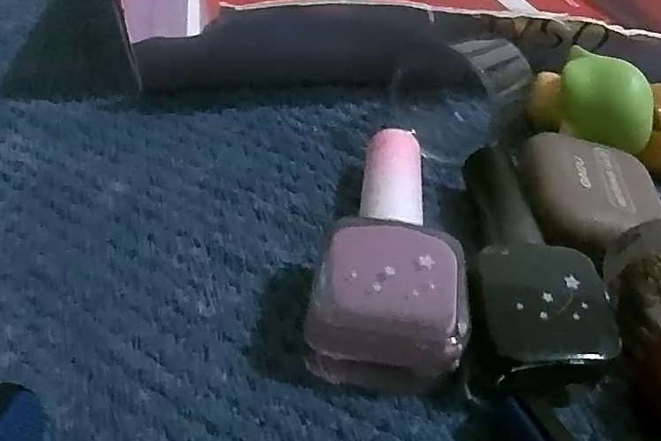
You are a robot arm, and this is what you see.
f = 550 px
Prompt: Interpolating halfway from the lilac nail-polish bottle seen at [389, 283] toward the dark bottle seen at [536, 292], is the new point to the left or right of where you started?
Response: Right.

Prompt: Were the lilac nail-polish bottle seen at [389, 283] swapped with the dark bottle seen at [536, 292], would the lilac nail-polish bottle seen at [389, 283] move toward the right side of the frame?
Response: Yes.

